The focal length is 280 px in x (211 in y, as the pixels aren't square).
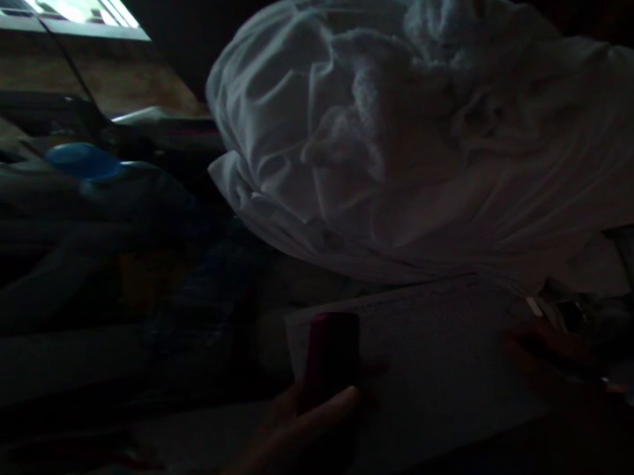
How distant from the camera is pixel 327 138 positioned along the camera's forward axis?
175 mm

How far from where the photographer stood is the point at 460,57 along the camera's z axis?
0.164m

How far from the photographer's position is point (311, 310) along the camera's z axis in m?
0.340

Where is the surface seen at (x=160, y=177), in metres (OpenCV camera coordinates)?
(-0.128, -0.071, 0.341)

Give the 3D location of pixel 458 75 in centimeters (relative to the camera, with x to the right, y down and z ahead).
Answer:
(8.7, -14.2, 16.8)

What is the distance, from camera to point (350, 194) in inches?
7.04

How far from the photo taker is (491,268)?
11.12 inches

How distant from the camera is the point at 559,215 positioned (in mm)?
174

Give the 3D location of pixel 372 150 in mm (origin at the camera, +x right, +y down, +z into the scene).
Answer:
(30, -65, 163)

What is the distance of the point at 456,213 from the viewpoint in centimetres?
17.9

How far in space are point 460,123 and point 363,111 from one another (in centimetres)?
6.7

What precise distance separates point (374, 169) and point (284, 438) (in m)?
0.240

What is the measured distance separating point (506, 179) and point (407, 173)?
0.069 meters

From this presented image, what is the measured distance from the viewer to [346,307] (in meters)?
0.338

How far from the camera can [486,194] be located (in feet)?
0.556

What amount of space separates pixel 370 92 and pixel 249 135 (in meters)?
0.081
